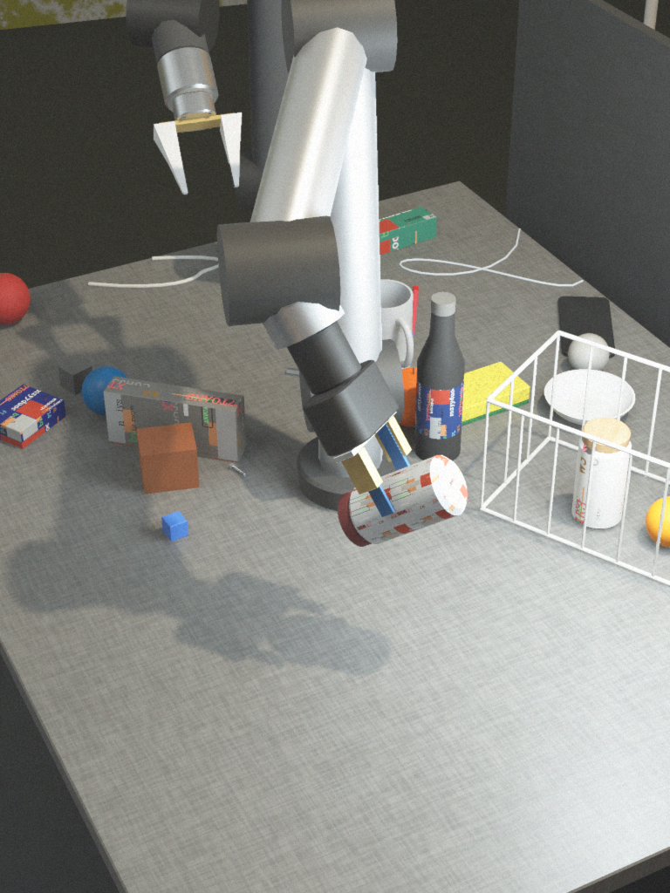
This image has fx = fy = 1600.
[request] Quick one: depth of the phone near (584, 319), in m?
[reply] Relative to the camera, the phone near (584, 319) sits at a depth of 2.34 meters.
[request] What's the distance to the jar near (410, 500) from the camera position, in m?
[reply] The jar near (410, 500) sits 1.64 meters from the camera.
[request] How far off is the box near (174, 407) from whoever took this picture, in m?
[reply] The range from the camera to the box near (174, 407) is 2.05 meters.
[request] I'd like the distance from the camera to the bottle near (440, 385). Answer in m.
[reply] The camera is separated from the bottle near (440, 385) by 2.00 meters.
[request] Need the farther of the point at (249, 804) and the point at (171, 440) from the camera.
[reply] As for the point at (249, 804) and the point at (171, 440), the farther away is the point at (171, 440).
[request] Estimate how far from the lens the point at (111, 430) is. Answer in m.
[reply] The camera sees the point at (111, 430) at a depth of 2.10 meters.
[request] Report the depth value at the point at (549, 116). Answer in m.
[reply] From the viewpoint of this photo, the point at (549, 116) is 2.60 meters away.
